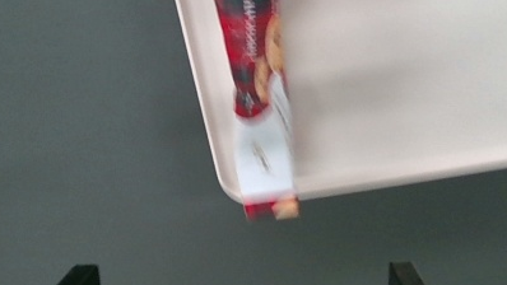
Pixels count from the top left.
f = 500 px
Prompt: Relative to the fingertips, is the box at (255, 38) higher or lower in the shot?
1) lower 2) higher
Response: 2)

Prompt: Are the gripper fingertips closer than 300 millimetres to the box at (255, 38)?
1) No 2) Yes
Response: 2)

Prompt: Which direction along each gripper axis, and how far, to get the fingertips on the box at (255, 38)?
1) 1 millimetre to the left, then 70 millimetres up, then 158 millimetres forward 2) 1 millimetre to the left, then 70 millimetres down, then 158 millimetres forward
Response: 1)

